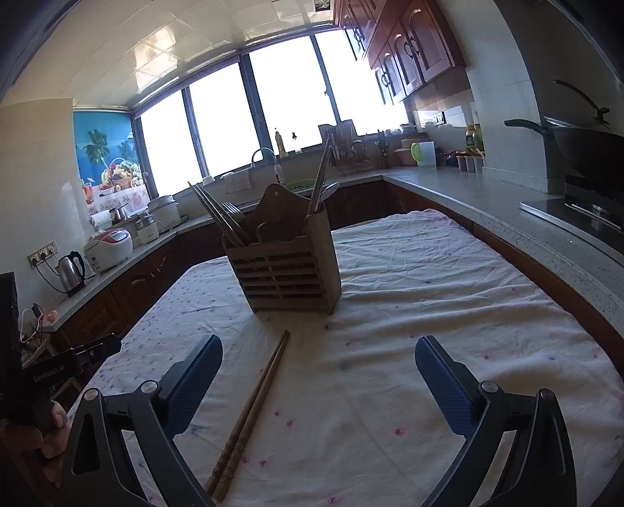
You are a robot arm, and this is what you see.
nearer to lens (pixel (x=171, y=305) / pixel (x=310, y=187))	pixel (x=171, y=305)
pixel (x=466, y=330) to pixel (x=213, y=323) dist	37.9 cm
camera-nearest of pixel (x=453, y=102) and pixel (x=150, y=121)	pixel (x=453, y=102)
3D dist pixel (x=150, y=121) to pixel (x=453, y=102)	275.4 cm
